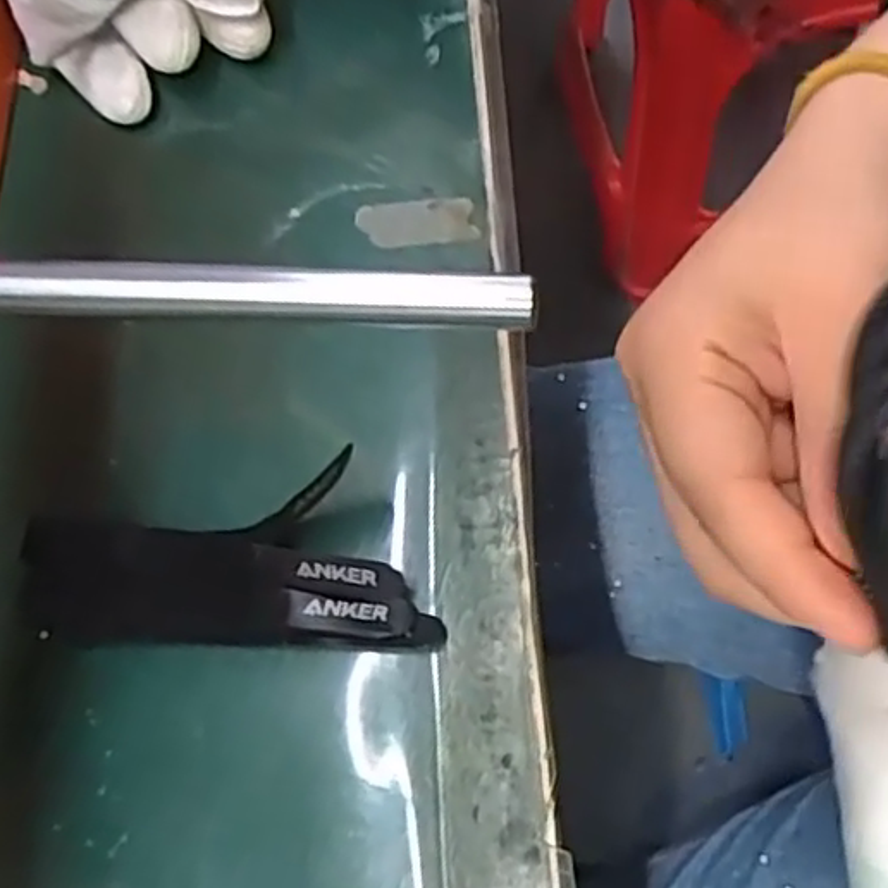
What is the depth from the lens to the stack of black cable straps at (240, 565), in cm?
25.9
